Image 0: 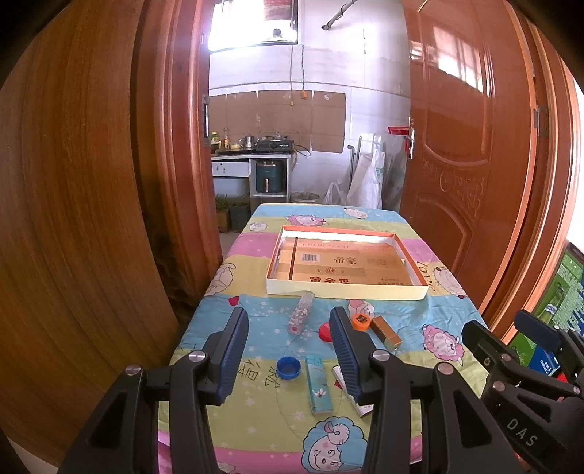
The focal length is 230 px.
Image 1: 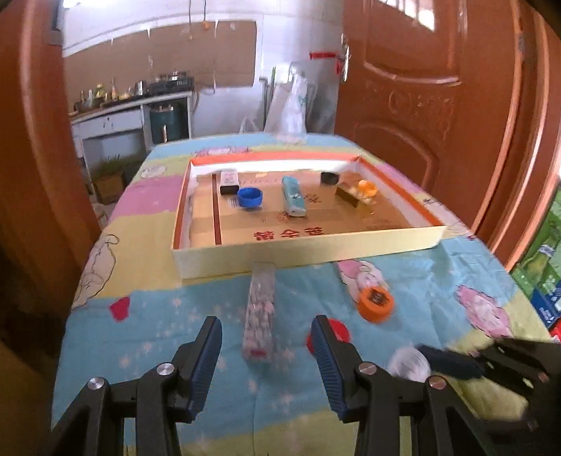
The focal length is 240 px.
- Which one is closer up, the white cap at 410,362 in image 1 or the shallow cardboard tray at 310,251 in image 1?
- The nearer to the camera, of the white cap at 410,362 in image 1 and the shallow cardboard tray at 310,251 in image 1, is the white cap.
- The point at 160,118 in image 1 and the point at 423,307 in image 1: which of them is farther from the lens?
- Comparing the point at 160,118 in image 1 with the point at 423,307 in image 1, the object at greater depth is the point at 160,118 in image 1.
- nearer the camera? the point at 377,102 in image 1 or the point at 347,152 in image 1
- Comparing the point at 377,102 in image 1 and the point at 347,152 in image 1, the smaller distance from the camera belongs to the point at 347,152 in image 1.
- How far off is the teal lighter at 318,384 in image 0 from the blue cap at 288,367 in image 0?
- The blue cap at 288,367 in image 0 and the teal lighter at 318,384 in image 0 are 4.5 centimetres apart.
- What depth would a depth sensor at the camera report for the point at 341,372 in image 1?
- Looking through the camera, the point at 341,372 in image 1 is about 7.3 centimetres away.
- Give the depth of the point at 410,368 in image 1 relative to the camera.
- The range from the camera to the point at 410,368 in image 1 is 12.8 centimetres.
